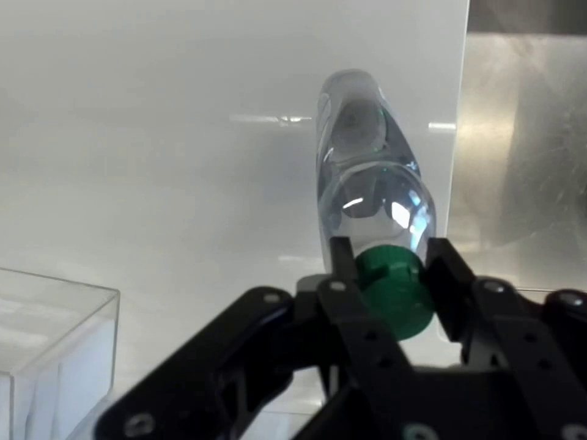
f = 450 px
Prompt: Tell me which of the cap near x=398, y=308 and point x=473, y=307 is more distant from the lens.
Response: The cap near x=398, y=308

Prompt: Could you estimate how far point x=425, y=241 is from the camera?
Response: 17.8cm

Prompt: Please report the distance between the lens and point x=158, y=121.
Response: 41.7cm

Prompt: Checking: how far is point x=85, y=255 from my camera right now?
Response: 45.1cm

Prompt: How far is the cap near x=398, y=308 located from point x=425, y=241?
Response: 3.6cm

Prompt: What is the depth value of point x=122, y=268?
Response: 45.1cm

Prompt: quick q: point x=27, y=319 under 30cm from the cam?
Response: No

